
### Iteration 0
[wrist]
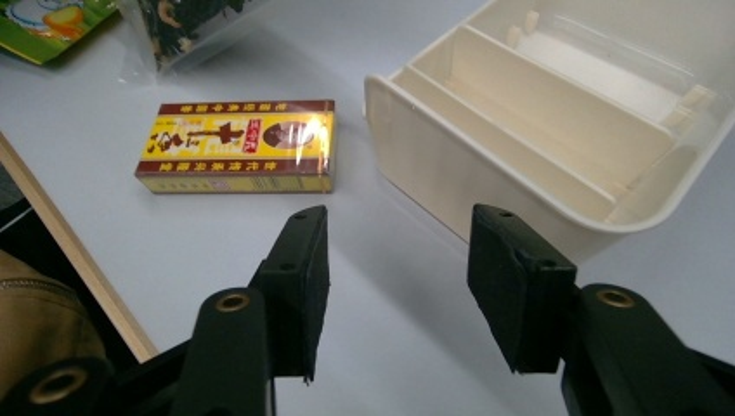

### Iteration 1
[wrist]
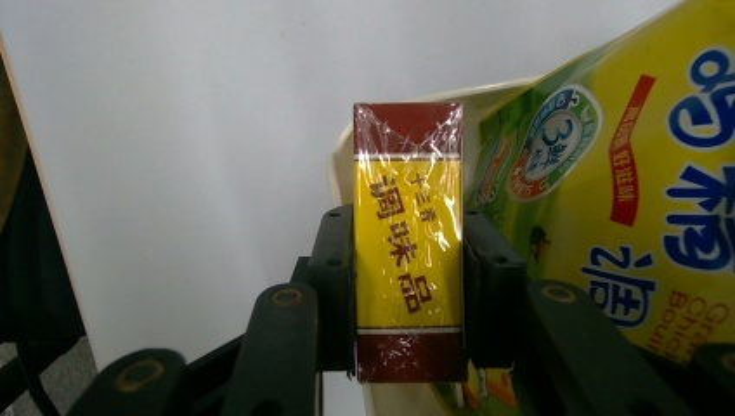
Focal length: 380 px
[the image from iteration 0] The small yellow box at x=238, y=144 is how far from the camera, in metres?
Approximately 0.234 meters.
